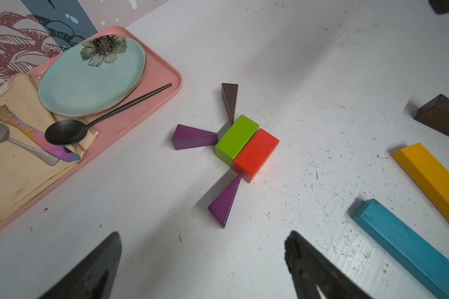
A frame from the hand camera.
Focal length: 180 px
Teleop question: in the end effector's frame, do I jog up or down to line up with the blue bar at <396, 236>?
down

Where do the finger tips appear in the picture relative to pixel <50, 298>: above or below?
above

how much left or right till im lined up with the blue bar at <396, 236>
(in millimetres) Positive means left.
-198

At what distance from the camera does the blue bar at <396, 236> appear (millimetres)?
180

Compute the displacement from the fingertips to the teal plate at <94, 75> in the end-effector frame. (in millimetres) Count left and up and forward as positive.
(210, 36, 297)

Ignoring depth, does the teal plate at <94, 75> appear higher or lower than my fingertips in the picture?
higher

